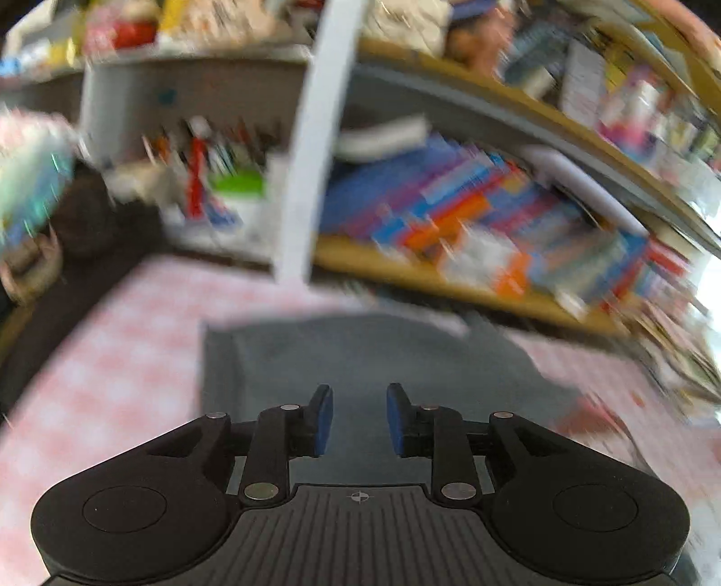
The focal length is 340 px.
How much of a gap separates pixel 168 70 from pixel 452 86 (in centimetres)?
58.6

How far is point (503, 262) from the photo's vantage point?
0.466m

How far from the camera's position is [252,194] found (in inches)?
17.78

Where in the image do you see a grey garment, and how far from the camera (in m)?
(360, 356), 0.356 m

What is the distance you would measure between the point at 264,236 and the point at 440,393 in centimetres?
34.6

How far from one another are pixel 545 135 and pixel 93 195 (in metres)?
0.657

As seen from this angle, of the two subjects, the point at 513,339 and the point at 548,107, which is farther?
the point at 513,339

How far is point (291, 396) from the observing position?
11.15 inches

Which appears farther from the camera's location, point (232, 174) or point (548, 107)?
point (232, 174)

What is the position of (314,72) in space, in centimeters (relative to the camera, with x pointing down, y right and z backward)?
(-26.6, -5.2, -30.5)

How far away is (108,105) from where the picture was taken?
0.385 m

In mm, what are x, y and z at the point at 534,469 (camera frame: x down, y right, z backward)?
(35, 38, -62)

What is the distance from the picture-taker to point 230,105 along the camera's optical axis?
0.559 meters

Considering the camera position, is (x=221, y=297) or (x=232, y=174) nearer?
(x=221, y=297)

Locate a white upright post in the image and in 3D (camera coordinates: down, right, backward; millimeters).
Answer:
(311,148), at (-188, -58, -356)

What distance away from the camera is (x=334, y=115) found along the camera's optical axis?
1.097 ft

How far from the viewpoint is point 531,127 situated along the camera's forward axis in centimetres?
44.1

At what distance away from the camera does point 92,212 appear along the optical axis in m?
0.291

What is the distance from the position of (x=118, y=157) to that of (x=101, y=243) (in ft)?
1.001

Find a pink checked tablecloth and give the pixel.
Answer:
(112, 387)
